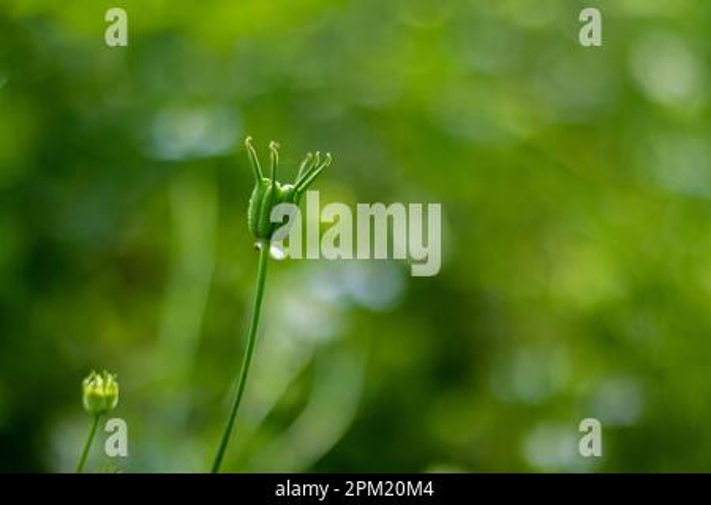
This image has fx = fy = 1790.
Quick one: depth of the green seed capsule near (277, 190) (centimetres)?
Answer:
36.1
